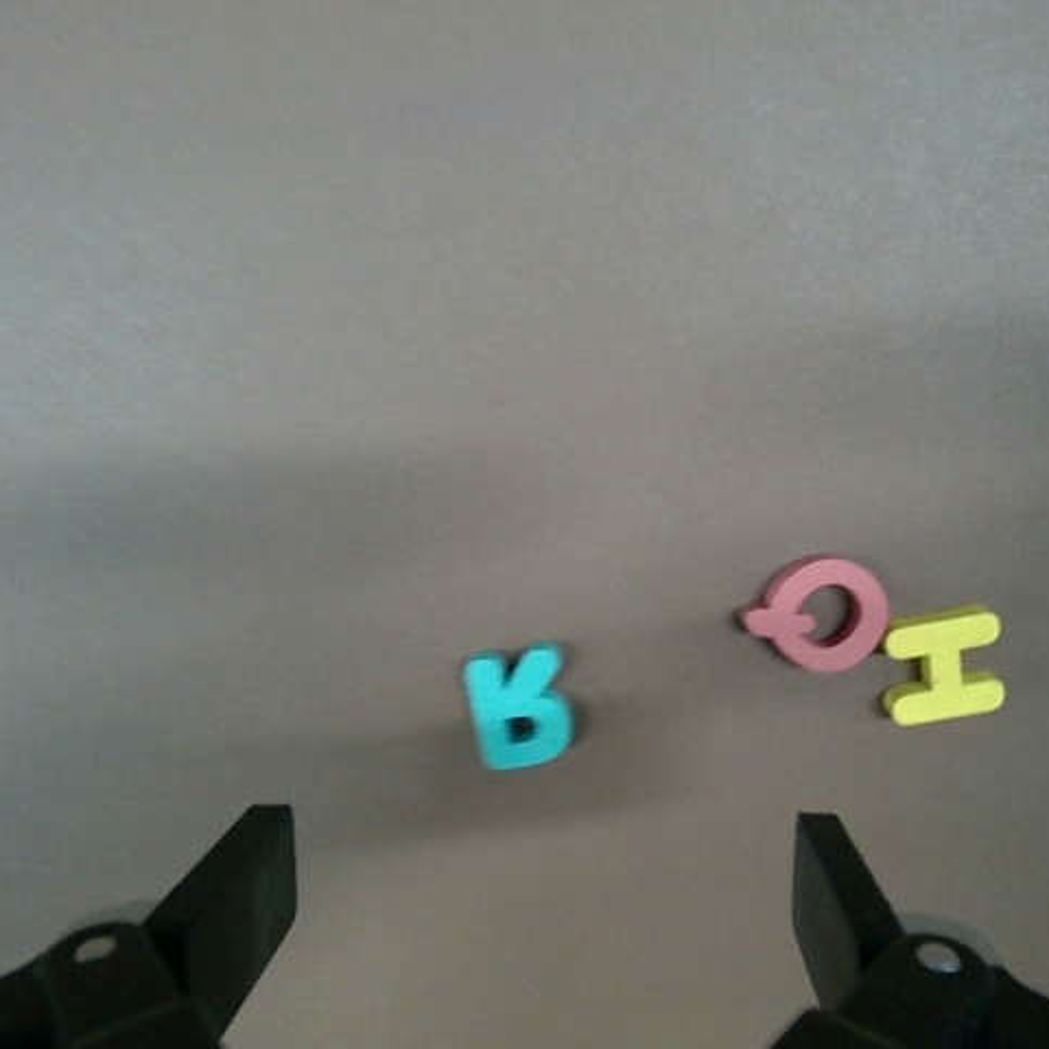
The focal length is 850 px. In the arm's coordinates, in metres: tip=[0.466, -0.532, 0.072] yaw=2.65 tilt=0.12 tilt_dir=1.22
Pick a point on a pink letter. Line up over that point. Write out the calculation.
Pink letter: pixel (820, 615)
Where the gripper would land: (557, 705)
Error right in the picture ≈ 0.075 m
Error up in the picture ≈ 0.022 m
Picture right, in the arm's axes = (cos(yaw), sin(yaw)) = (cos(2.65), sin(2.65)) = (-0.882, 0.472)
Picture up, in the arm's axes = (-sin(yaw), cos(yaw)) = (-0.472, -0.882)
Move = error right × picture right + error up × picture up = 0.075 × (-0.882, 0.472) + 0.022 × (-0.472, -0.882) = (-0.077, 0.016) m
Goal = tip + move = (0.466, -0.532) + (-0.077, 0.016) = (0.389, -0.516) m
Length of the move = √((-0.077)² + 0.016²) = 0.079 m
Already lined up (within 0.02 m)? 0.079 ≥ 0.02, so no
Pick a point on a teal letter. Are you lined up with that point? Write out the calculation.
Teal letter: pixel (521, 706)
Where the gripper would land: (557, 705)
Error right in the picture ≈ -0.010 m
Error up in the picture ≈ -0.001 m
Picture right, in the arm's axes = (cos(yaw), sin(yaw)) = (cos(2.65), sin(2.65)) = (-0.882, 0.472)
Picture up, in the arm's axes = (-sin(yaw), cos(yaw)) = (-0.472, -0.882)
Move = error right × picture right + error up × picture up = -0.010 × (-0.882, 0.472) + (-0.001) × (-0.472, -0.882) = (0.009, -0.004) m
Goal = tip + move = (0.466, -0.532) + (0.009, -0.004) = (0.475, -0.536) m
Length of the move = √(0.009² + (-0.004)²) = 0.010 m
Lined up (within 0.02 m)? 0.010 < 0.02, so yes
